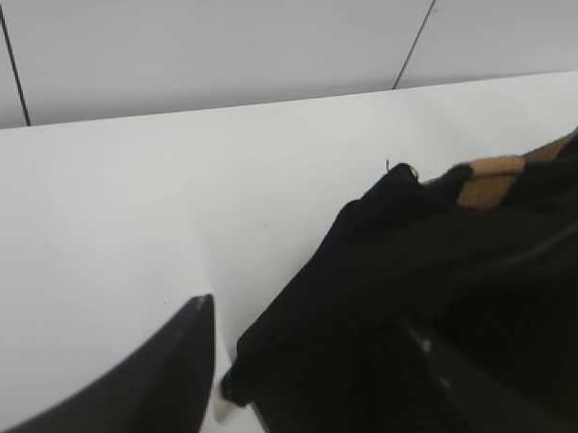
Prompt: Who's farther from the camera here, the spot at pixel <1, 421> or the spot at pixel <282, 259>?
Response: spot at pixel <282, 259>

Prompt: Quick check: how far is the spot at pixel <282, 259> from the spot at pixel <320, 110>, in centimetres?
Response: 19.7

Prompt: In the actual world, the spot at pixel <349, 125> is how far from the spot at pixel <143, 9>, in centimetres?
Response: 22.5

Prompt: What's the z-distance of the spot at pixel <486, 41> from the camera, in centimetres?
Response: 54.1

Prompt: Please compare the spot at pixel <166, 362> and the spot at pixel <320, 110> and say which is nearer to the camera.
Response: spot at pixel <166, 362>

